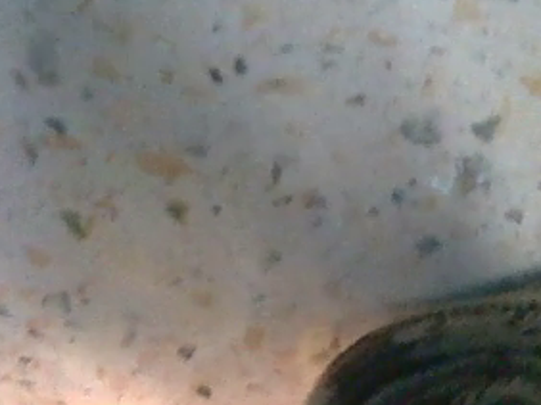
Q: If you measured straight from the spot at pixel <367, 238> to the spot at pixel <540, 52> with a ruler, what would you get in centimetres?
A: 2.6
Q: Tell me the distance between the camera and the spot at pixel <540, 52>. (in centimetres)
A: 6.5
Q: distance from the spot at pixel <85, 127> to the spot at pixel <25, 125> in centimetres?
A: 0.5
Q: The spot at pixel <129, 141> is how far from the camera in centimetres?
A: 7.4
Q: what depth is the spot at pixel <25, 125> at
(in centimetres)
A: 7.3
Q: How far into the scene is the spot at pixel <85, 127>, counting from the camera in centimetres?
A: 7.3
